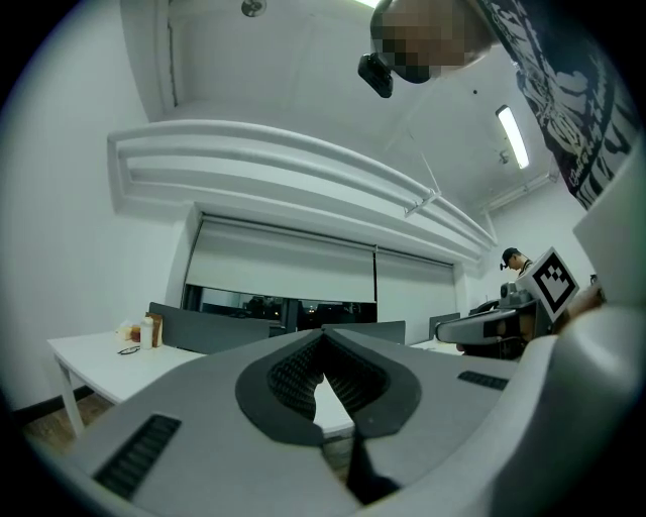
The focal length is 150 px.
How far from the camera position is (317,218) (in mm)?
1246

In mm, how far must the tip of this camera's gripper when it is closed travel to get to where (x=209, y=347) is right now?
1011

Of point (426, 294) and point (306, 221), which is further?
point (426, 294)

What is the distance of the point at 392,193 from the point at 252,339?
57.41 inches

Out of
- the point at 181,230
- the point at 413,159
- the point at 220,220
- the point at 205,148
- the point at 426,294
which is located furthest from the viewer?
the point at 426,294

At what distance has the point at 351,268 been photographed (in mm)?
1465

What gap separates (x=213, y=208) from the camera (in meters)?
1.048

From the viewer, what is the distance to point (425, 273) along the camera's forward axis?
1.810 metres

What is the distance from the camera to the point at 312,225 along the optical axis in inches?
50.34

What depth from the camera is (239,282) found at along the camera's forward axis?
111.2 centimetres

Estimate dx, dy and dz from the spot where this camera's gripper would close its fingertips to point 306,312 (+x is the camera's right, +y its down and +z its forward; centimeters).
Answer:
(-14.8, 41.6, 116.3)

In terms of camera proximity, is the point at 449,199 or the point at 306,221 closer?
the point at 306,221

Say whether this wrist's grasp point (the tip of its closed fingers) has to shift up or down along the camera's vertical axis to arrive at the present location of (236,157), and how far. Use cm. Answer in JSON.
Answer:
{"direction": "up", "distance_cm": 73.3}

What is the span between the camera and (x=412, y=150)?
4.333ft

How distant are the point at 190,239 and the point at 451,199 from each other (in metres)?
3.246

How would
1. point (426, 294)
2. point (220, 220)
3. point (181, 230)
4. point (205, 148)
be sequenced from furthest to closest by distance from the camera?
point (426, 294) → point (220, 220) → point (181, 230) → point (205, 148)

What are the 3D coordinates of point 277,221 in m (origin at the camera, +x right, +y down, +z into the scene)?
(-0.384, -0.311, 1.239)

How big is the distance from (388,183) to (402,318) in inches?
54.52

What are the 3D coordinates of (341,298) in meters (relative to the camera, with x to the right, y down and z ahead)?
(0.174, 0.364, 1.352)

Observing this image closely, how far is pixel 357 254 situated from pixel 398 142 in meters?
1.270

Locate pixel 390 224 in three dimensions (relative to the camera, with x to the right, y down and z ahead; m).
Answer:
(0.700, -0.350, 1.485)

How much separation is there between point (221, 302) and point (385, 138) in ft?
7.182

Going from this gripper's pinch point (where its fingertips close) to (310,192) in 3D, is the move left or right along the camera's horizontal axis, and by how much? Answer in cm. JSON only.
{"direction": "left", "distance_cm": 10.5}

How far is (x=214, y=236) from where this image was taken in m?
1.124

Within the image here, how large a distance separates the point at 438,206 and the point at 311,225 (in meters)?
1.182

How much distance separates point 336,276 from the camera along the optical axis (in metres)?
1.392

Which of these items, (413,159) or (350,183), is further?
(413,159)
